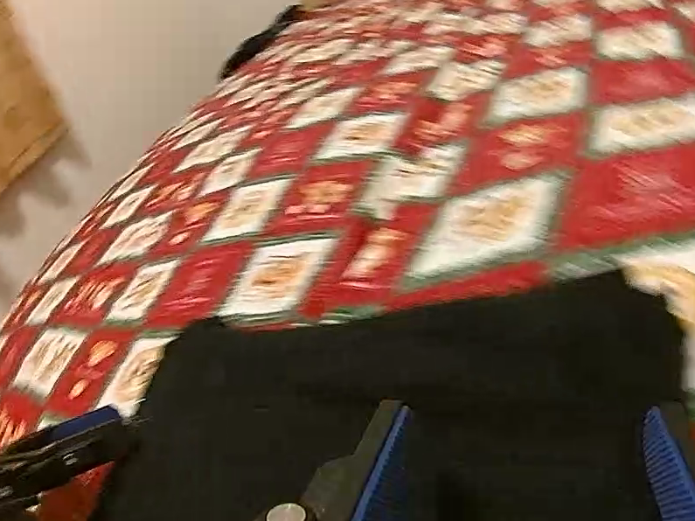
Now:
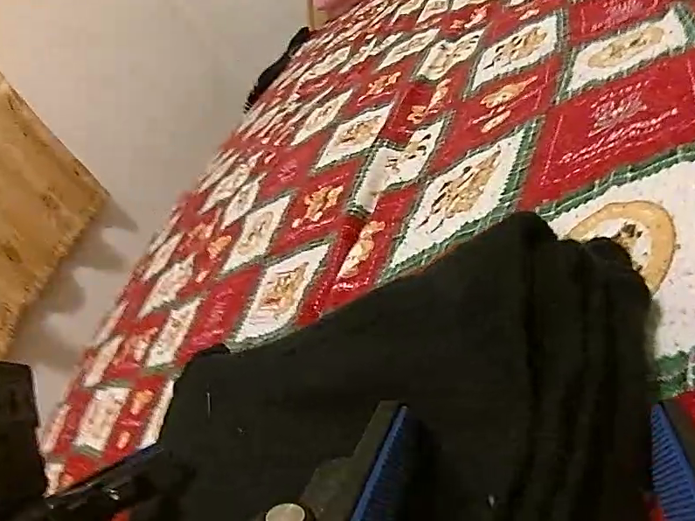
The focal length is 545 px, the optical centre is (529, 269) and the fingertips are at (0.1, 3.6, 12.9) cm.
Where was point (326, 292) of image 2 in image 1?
[334, 287]
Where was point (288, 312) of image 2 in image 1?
[286, 298]
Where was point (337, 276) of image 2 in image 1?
[346, 274]
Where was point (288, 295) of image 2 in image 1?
[286, 280]
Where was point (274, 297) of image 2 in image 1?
[268, 279]
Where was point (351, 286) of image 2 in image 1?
[365, 287]
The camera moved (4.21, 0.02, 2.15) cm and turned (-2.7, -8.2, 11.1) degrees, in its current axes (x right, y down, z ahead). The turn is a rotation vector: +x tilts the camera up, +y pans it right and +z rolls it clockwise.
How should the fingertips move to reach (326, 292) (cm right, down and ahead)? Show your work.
Same point in image 1: (334, 287)
Lens distortion: small
Without the rotation = (334, 287) rotated by (2.7, 8.2, -11.1) degrees = (422, 290)
Disparity in x = 422 − 326 = 96 px
Pixels from centre = 422 − 529 = -107 px
Depth = (focal length × move right − pixels from centre × move ahead) / disparity = (545 × 4.21 − (-107) × 2.15) / 96 = (2294.45 − (-230.05)) / 96 = 2524.5 / 96 = 26.3 cm
Right of the camera ≈ -10.3 cm
Down from the camera ≈ 1.2 cm
From the fingertips = (right, down, depth) − fingertips = (-10.3, 1.2, 26.3) − (0.1, 3.6, 12.9) = (-10.4, -2.4, 13.4) cm
Between the fingers? no
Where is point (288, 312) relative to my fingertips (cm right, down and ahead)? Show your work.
Same point in image 1: (286, 298)
Lens distortion: large, but it has little effect on this depth
Without the rotation = (286, 298) rotated by (2.7, 8.2, -11.1) degrees = (382, 308)
Disparity in x = 382 − 288 = 94 px
Pixels from centre = 382 − 529 = -147 px
Depth = (focal length × move right − pixels from centre × move ahead) / disparity = (545 × 4.21 − (-147) × 2.15) / 94 = (2294.45 − (-316.05)) / 94 = 2610.5 / 94 = 27.8 cm
Right of the camera ≈ -13.3 cm
Down from the camera ≈ 2.4 cm
From the fingertips = (right, down, depth) − fingertips = (-13.3, 2.4, 27.8) − (0.1, 3.6, 12.9) = (-13.4, -1.2, 14.9) cm
Between the fingers? no
